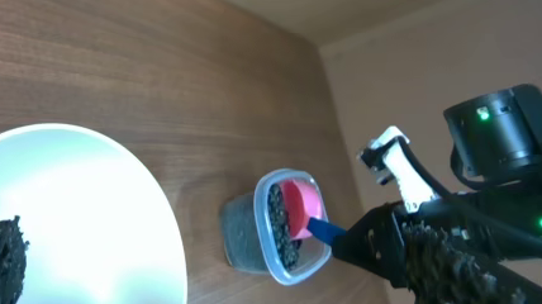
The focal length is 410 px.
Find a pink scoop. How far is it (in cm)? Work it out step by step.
Location: (302, 198)
Edge pixels: (297, 180), (310, 236)
Apparent span = √((310 − 297)² + (236 − 180)²) = 57 px
True span ≈ 6.7 cm
Distance = focal length × true span ÷ apparent span = 410 × 6.7 ÷ 57 = 48.2 cm
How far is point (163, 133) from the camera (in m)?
0.45
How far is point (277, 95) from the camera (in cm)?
71.1
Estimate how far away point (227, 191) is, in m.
0.51
